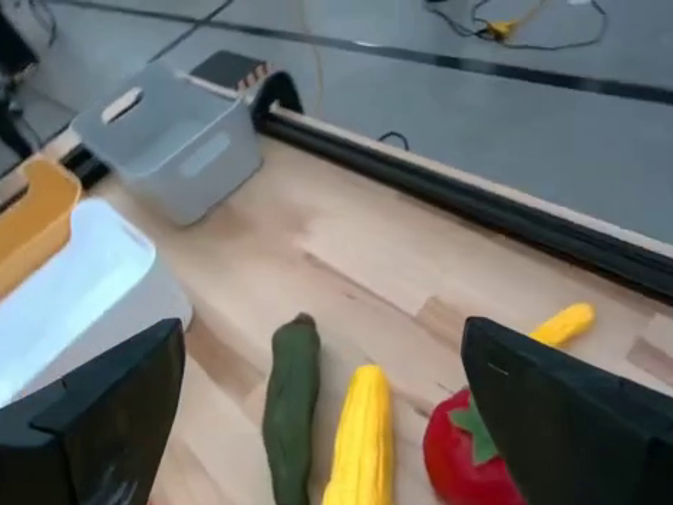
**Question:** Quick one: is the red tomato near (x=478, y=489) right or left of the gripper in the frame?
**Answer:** Right.

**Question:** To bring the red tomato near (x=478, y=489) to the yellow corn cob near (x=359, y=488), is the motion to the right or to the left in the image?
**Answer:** Left.

